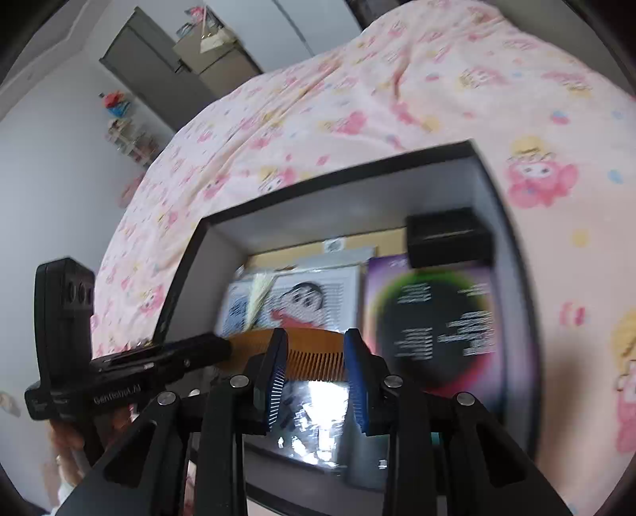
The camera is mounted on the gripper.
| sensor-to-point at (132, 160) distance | 73 inches |
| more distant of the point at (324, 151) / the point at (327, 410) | the point at (324, 151) |
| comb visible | true |
